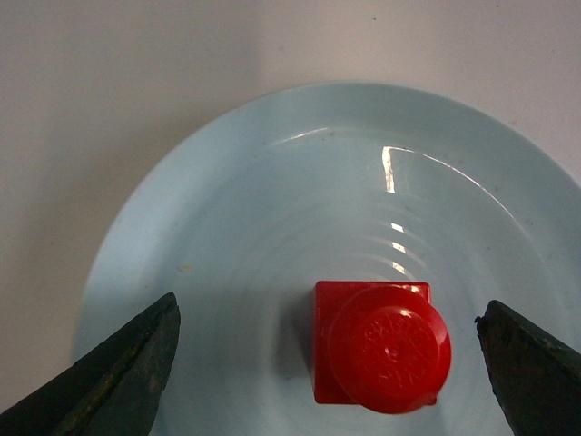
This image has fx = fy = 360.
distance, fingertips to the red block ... 1.1 inches.
